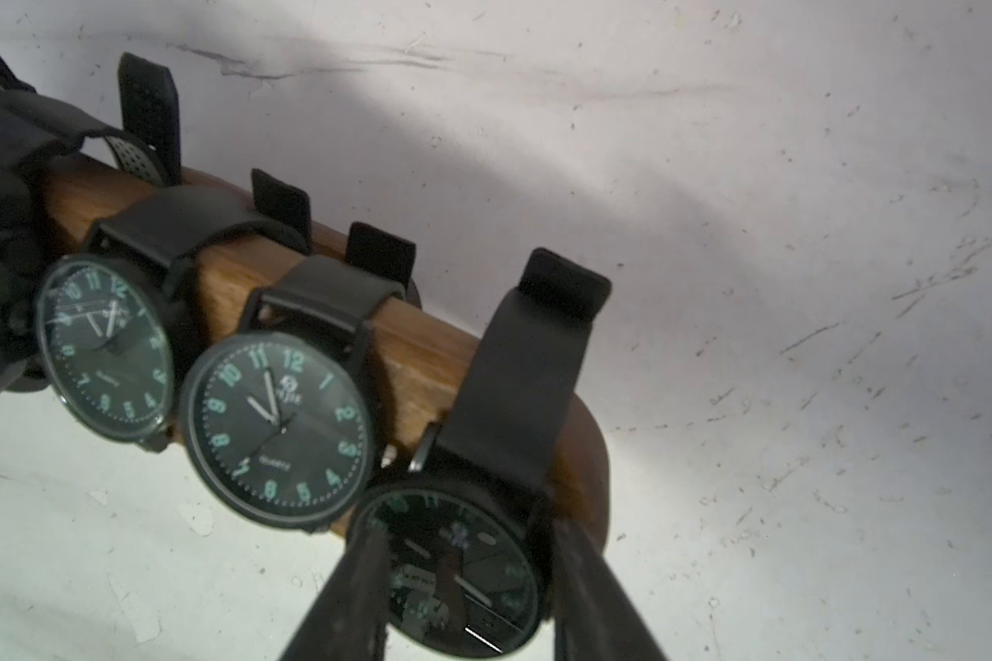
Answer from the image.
fingertips to the watch dial at [465, 581]:
6 millimetres.
side shift to align with the black watch at [117, 329]:
68 millimetres left.
forward distance from the jaw tips along the gripper's axis to the black watch at [117, 329]:
19 millimetres.
